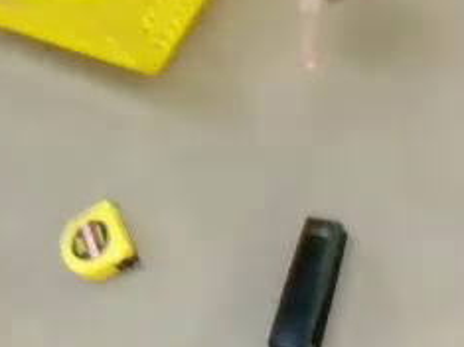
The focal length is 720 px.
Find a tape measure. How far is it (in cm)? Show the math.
Position in the image: (97, 249)
Edges: (63, 260), (125, 229)
Span in pixels = √((125 − 63)² + (260 − 229)²) = 69 px
Real span ≈ 6.1 cm
Depth = focal length × real span / span in pixels = 720 × 6.1 / 69 = 63.7 cm
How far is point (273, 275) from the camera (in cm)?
57.3
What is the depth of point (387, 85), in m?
0.599
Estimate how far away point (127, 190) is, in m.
0.646
